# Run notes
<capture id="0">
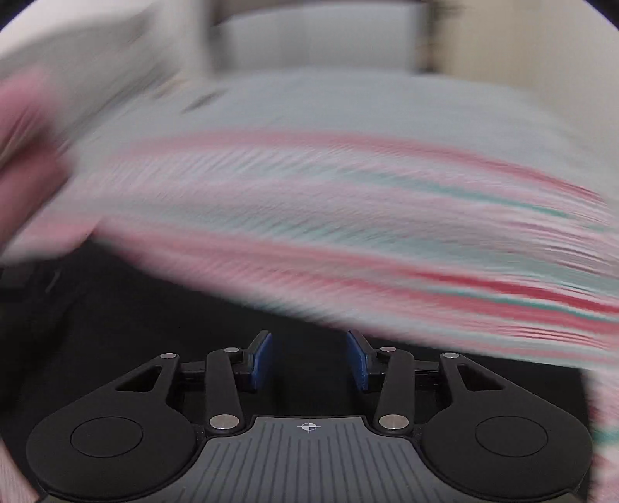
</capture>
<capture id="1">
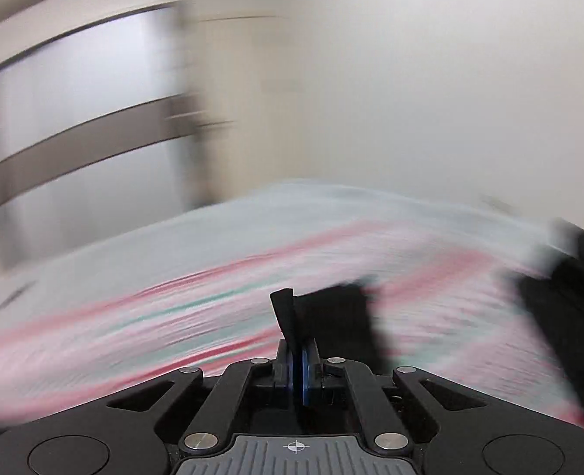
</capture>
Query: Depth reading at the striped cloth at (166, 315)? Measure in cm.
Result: Approximately 46.3cm.
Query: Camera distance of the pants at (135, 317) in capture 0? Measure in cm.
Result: Approximately 21.7cm.
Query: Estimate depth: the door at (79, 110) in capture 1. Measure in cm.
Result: Approximately 168.4cm.
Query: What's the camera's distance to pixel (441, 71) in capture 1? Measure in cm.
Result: Approximately 116.7cm.
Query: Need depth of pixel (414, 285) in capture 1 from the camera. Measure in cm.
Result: Approximately 38.7cm.
